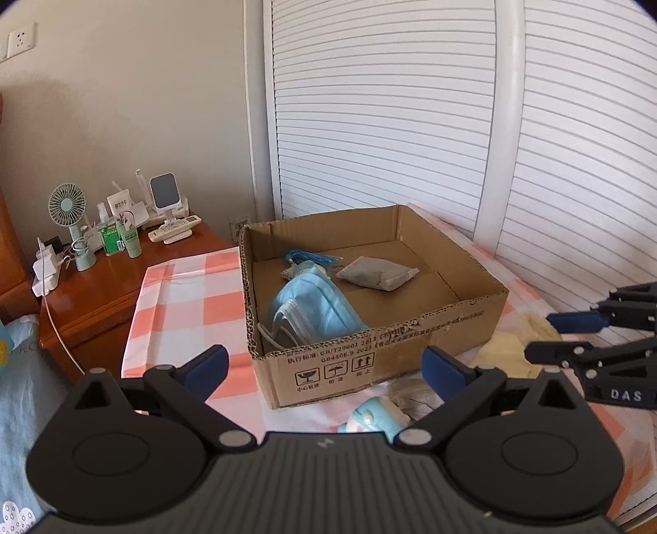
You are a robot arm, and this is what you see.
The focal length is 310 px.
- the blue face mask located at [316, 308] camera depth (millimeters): 265
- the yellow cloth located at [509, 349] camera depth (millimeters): 285
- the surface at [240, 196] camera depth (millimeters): 1042
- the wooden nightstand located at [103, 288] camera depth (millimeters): 513
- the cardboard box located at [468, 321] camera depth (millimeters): 267
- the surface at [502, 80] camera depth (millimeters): 345
